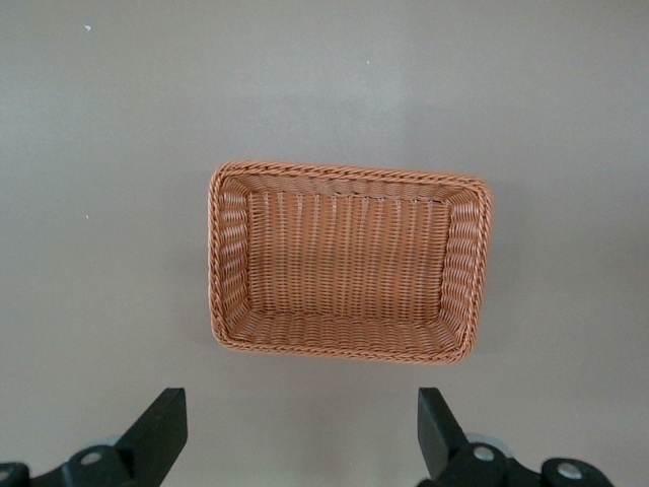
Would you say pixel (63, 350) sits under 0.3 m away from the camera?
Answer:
No.
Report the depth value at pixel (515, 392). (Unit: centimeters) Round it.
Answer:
About 58 cm.
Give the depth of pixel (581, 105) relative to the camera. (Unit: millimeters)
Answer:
About 504 mm.
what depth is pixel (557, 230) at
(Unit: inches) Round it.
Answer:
About 21 in.
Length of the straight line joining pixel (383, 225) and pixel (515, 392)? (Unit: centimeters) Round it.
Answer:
About 32 cm.
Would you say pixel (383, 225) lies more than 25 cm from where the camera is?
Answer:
Yes.
